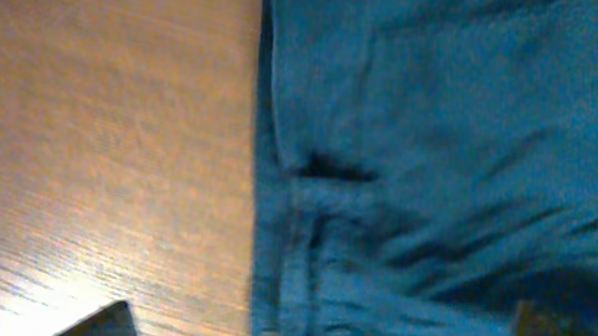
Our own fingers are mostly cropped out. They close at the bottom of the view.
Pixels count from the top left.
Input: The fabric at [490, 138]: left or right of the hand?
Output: right
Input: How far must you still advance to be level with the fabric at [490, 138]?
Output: ~11.3 cm
